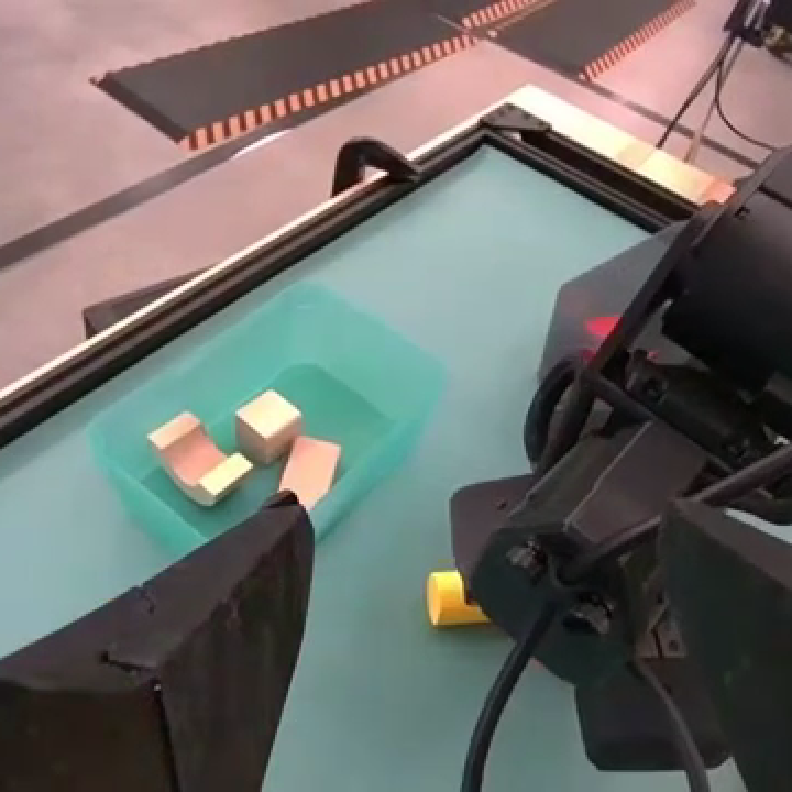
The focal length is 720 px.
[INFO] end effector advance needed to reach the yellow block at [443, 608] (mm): 233
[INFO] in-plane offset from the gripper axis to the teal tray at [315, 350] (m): 0.09 to the left / 0.09 down
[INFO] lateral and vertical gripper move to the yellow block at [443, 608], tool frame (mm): 2 to the left / 185 down
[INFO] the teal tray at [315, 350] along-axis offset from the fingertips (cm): 40
